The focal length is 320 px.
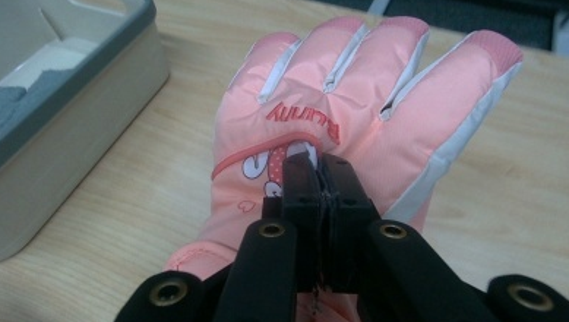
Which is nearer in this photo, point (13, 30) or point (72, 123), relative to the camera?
point (72, 123)

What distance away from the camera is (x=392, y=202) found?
12.5cm

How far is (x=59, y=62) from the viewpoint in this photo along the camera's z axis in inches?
14.49

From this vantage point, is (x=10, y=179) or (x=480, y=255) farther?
(x=480, y=255)

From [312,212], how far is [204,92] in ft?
0.962

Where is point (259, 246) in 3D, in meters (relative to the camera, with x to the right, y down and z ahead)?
(-0.005, 0.018, 0.066)

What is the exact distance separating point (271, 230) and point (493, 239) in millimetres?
250

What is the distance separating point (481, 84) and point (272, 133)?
83 mm

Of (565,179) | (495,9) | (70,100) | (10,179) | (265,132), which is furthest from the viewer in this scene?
(495,9)

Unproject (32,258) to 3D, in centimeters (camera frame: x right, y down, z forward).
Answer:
(-19.8, 7.7, 24.5)

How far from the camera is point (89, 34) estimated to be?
1.224 ft

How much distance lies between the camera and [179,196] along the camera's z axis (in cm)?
27.4

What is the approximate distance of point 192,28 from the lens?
407 mm

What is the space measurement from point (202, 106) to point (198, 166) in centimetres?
7.5

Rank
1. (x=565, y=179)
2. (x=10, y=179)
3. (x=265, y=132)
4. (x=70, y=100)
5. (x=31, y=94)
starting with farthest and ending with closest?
(x=31, y=94) > (x=565, y=179) > (x=70, y=100) > (x=10, y=179) > (x=265, y=132)

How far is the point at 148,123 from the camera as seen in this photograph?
1.049ft

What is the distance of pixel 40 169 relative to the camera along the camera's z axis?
235 mm

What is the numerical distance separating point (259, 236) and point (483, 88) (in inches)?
3.99

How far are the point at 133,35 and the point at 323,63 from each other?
0.199m

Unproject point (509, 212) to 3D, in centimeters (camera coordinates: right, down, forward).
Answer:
(18.7, 4.3, 26.3)

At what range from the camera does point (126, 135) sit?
312mm

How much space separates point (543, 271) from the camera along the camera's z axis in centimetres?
23.7
